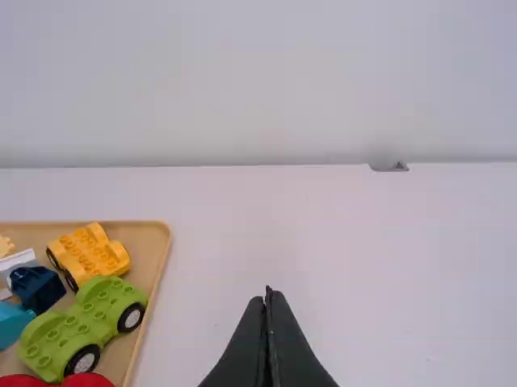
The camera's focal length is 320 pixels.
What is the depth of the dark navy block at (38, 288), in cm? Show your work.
Real span ≈ 4.6 cm
Opposite edges: (23, 266), (50, 305)
Span in pixels = √((50 - 23)² + (305 - 266)²) = 47 px
Depth = focal length · real span / span in pixels = 320 · 4.6 / 47 = 31.3 cm
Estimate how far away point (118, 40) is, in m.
0.478
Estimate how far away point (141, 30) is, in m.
0.472
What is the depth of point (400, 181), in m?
0.522
